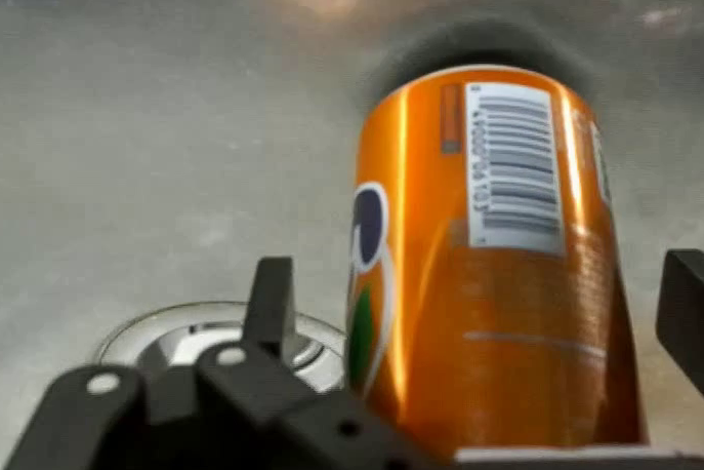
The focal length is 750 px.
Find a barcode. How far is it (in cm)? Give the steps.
Position in the image: (515, 214)
Endpoints: (468, 170), (557, 168)
Size in pixels = √((557 - 468)² + (170 - 168)²) = 89 px
True size ≈ 1.8 cm
Distance = focal length · true size / size in pixels = 750 · 1.8 / 89 = 15.2 cm
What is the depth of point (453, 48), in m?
0.173
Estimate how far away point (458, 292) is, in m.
0.135
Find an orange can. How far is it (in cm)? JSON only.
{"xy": [492, 351], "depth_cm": 12.9}
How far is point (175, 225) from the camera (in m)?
0.217
